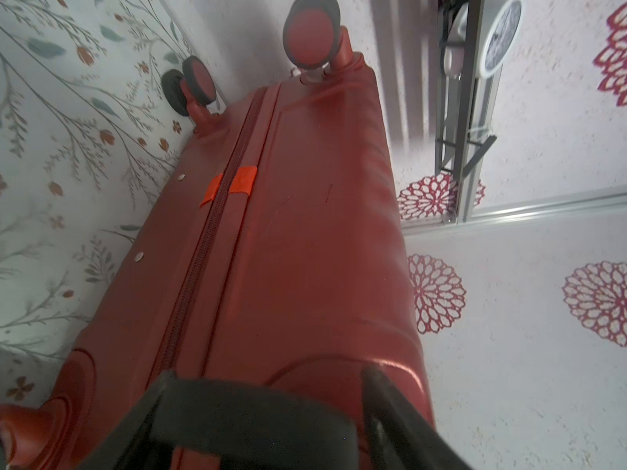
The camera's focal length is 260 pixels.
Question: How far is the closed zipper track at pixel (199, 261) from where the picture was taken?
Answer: 0.188 metres

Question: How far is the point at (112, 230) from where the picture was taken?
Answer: 0.226 metres

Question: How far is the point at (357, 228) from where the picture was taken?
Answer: 0.165 metres

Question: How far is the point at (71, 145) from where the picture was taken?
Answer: 0.196 metres

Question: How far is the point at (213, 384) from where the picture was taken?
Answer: 0.069 metres

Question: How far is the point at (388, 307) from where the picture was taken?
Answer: 0.137 metres

